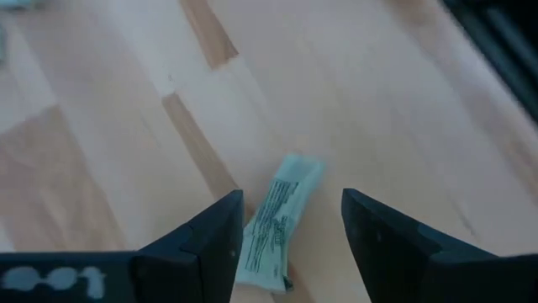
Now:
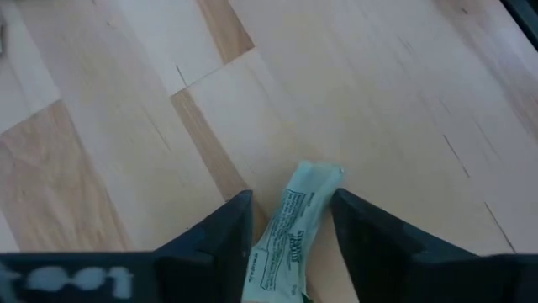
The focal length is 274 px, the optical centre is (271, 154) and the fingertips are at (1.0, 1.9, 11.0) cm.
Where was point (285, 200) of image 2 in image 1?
[271, 189]
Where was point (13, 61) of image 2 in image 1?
[12, 66]
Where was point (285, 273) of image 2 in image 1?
[268, 256]
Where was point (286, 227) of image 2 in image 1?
[271, 213]
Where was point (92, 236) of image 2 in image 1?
[87, 235]
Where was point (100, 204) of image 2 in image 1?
[95, 204]
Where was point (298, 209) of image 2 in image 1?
[283, 196]
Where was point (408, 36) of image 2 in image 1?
[374, 44]
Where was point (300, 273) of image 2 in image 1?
[282, 256]
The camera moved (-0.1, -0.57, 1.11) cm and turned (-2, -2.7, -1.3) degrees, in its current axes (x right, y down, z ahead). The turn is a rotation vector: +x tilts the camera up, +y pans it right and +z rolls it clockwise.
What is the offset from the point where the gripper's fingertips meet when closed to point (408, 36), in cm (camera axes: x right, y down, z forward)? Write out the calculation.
Same point in image 1: (374, 44)
Lens distortion: small, but there's too little parallax to triangulate reliably
Depth ≈ 11.6 cm
Right of the camera = (x - centre x) × depth / focal length = (408 - 271) × 11.6 / 274 = 5.8 cm
Down from the camera = (y - centre y) × depth / focal length = (36 - 154) × 11.6 / 274 = -5.0 cm
From the fingertips = (right, down, depth) - fingertips = (5.8, -5.0, 11.6) - (1.0, 1.9, 11.0) = (4.8, -6.9, 0.6) cm
Is that point where the fingertips would close? no
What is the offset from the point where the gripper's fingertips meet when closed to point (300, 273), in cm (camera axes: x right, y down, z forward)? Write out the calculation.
Same point in image 1: (282, 256)
Lens distortion: small
With the camera's turn undone = (282, 256) rotated by (2, 2.7, 1.3) degrees = (293, 246)
Disparity in y = 246 - 273 = -27 px
Pixels from centre = 246 - 154 = 92 px
Depth = (focal length × move down - pixels from centre × move ahead) / disparity = (274 × (-0.57) - 92 × 1.11) / (-27) = (-156.18 - 102.12) / (-27) = -258.3 / (-27) = 9.6 cm
Right of the camera = (x - centre x) × depth / focal length = (300 - 271) × 9.6 / 274 = 1.0 cm
Down from the camera = (y - centre y) × depth / focal length = (273 - 154) × 9.6 / 274 = 4.2 cm
From the fingertips = (right, down, depth) - fingertips = (1.0, 4.2, 9.6) - (1.0, 1.9, 11.0) = (0.0, 2.3, -1.4) cm
Is that point where the fingertips would close? maybe
